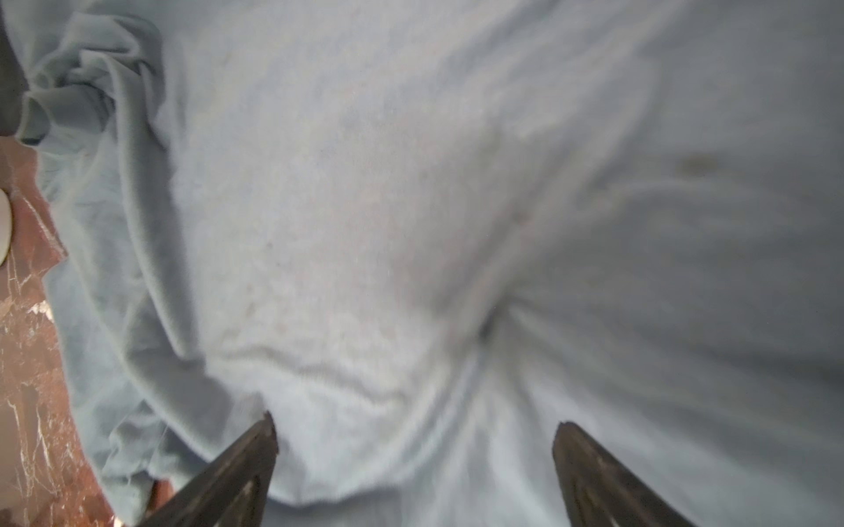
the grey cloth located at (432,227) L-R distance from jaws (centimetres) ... right: 1.2
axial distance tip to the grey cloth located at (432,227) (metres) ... 0.080
